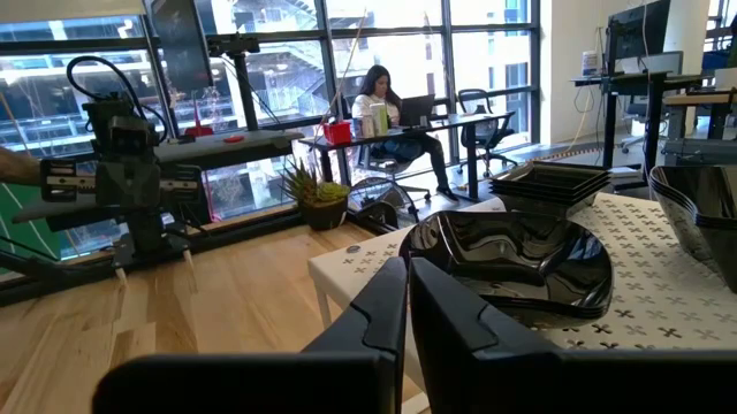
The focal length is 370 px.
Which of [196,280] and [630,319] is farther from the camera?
[196,280]

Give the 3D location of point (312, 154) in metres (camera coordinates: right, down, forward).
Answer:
(-0.495, -0.414, 2.937)

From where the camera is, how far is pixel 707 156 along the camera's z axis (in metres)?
2.308

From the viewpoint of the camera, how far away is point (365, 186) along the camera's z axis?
280.7 centimetres

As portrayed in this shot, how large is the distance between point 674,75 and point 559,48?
1.891 metres

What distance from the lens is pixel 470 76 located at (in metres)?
4.343

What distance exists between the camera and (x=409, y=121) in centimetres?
294.6

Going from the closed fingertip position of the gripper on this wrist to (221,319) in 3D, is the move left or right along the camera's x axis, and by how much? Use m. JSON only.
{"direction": "left", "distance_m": 0.208}

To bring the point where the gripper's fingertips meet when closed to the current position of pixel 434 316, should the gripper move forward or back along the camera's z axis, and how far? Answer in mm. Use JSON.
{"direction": "back", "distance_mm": 33}

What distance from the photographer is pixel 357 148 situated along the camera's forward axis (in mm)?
3487

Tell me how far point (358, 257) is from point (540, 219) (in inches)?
4.25

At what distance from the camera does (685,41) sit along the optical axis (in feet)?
8.856

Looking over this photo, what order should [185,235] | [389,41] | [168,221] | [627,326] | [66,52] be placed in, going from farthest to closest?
[389,41] > [66,52] > [168,221] > [185,235] > [627,326]

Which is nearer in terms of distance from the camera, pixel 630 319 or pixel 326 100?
pixel 630 319

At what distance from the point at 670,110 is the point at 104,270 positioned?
3.523 m

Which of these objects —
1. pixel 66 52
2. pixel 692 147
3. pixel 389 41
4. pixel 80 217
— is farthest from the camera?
pixel 389 41

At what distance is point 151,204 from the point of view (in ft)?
1.656

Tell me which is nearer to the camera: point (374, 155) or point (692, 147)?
point (692, 147)

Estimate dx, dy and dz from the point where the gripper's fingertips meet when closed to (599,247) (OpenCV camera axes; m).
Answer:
(0.086, -0.001, 0.050)

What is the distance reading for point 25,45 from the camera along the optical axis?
285.6cm

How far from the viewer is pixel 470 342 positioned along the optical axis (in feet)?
0.199

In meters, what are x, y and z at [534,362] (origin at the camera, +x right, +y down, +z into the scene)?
(0.017, 0.017, 0.040)

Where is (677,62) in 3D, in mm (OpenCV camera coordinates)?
(2230, -1070, 2730)

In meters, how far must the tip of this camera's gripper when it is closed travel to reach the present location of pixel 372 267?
0.111

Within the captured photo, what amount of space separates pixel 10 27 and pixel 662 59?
4.950 m

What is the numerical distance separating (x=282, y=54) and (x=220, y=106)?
80.5 cm

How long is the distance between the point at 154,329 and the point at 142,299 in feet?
0.342
